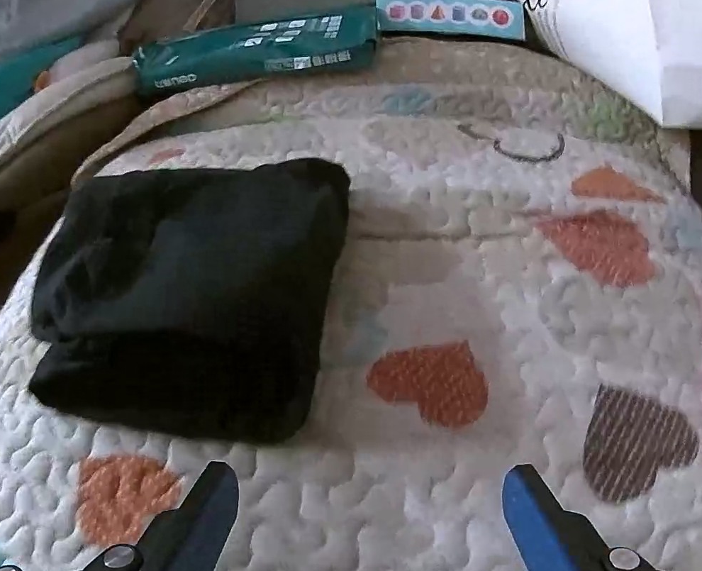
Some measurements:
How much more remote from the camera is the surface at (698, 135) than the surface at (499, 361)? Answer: 0.150 m
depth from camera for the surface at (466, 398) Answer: 0.211 m
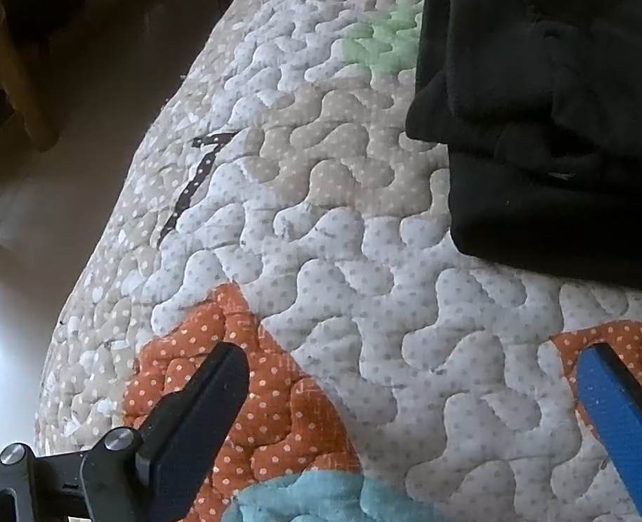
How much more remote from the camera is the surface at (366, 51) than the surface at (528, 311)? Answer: 0.070 m
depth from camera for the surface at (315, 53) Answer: 0.207 m
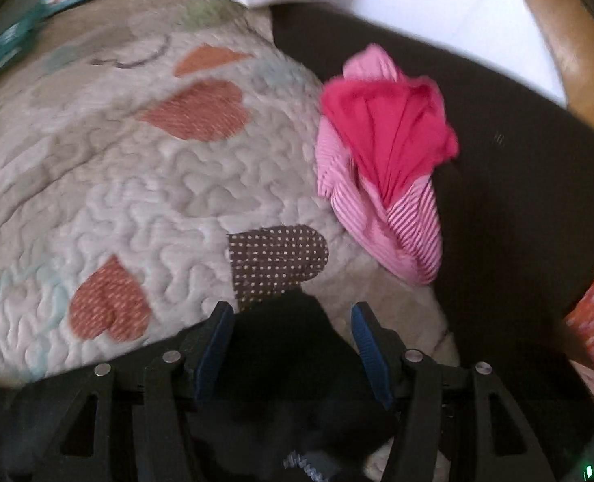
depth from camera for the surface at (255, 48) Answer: 0.272 m
